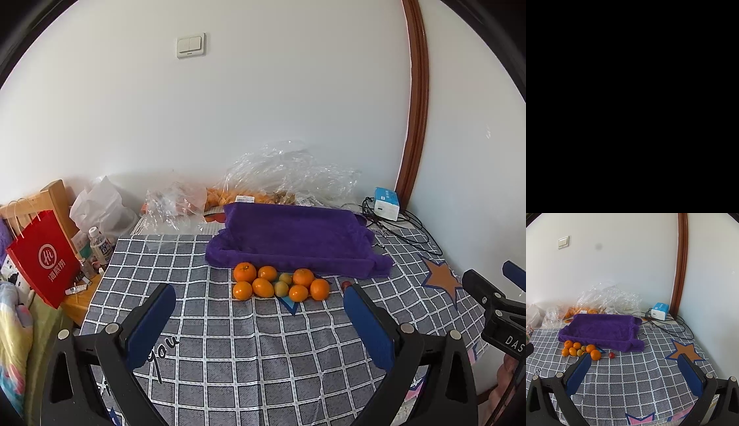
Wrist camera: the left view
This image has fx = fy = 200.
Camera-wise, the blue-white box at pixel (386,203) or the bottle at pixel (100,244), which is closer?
The bottle.

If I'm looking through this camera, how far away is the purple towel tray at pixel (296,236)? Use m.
0.489 meters.

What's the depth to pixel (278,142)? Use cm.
59.8 centimeters.

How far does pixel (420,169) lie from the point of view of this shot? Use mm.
581 millimeters.

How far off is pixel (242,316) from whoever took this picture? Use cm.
31.1 centimeters.

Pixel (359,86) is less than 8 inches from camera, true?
No.

